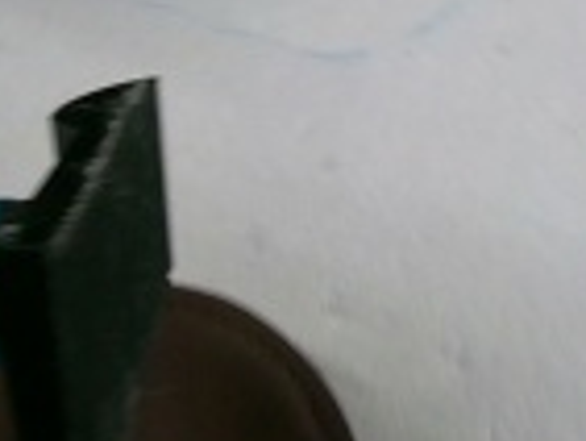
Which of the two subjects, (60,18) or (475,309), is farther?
(60,18)

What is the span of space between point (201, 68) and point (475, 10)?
6.3 cm

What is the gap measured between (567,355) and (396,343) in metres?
0.03

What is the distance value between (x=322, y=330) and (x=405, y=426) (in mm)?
22

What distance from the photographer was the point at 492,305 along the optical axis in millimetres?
162

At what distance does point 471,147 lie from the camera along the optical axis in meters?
0.18

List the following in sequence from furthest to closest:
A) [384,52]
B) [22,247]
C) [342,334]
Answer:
[384,52] > [342,334] > [22,247]

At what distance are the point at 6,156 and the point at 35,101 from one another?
14mm

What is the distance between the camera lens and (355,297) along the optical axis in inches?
6.50

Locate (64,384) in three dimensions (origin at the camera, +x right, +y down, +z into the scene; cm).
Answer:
(-1.9, 1.4, 7.7)

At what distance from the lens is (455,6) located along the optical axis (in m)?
0.20

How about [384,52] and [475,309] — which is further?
[384,52]

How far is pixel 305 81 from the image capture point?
0.19 meters

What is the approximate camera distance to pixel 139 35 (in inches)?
7.92

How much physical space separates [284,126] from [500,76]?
48 millimetres

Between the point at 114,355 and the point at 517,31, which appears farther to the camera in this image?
the point at 517,31

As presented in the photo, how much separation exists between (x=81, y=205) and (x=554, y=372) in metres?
0.10

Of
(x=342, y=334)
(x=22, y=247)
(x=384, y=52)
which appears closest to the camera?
(x=22, y=247)

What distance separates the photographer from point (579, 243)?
0.17 m

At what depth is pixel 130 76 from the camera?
195 mm

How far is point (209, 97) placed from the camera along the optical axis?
0.19 metres

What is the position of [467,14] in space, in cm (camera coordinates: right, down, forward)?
(3.9, -4.6, 20.0)

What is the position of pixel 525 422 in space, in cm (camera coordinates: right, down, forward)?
(3.9, 3.4, 15.1)
